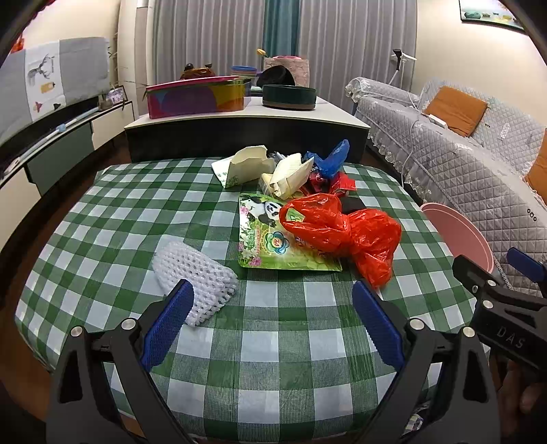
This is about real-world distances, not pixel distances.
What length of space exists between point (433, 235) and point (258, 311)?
0.313m

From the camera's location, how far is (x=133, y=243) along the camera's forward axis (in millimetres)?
240

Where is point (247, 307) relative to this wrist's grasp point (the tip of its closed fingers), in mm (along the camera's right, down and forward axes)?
(-26, 48, 64)

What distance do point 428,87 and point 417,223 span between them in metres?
1.997

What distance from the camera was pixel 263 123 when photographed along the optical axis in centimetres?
41.0

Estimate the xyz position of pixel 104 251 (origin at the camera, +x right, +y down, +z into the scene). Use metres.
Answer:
(-0.236, 0.041, 0.221)

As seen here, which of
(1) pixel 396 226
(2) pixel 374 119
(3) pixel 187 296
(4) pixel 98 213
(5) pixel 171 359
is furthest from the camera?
(2) pixel 374 119

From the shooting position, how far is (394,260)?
24.5 cm

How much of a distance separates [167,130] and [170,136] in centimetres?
1.6

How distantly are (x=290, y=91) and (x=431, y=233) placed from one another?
43.2cm

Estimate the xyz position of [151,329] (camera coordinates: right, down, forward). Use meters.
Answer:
(-0.046, 0.040, 0.062)

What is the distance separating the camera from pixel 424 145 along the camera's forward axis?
2.560ft

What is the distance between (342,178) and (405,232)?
13.7 centimetres

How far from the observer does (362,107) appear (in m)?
1.416

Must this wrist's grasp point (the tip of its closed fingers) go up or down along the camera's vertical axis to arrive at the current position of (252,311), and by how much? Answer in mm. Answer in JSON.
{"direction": "down", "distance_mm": 52}

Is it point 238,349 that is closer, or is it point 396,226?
point 238,349

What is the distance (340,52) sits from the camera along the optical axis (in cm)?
159.0

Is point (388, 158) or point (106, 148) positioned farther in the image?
point (106, 148)

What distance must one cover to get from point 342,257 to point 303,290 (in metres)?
0.069

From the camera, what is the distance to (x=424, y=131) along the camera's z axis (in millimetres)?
765

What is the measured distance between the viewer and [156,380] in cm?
12.2

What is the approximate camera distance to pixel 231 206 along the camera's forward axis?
1.036 ft

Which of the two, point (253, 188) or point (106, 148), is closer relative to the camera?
point (253, 188)

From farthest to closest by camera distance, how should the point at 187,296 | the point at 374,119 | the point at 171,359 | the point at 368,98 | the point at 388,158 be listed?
the point at 368,98, the point at 374,119, the point at 388,158, the point at 171,359, the point at 187,296

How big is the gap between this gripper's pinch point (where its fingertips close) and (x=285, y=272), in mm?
103

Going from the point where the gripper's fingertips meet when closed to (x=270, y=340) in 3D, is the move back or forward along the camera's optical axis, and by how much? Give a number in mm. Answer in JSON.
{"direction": "forward", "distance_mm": 38}

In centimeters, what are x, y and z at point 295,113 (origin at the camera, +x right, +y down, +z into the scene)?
(5.1, -25.1, 43.7)
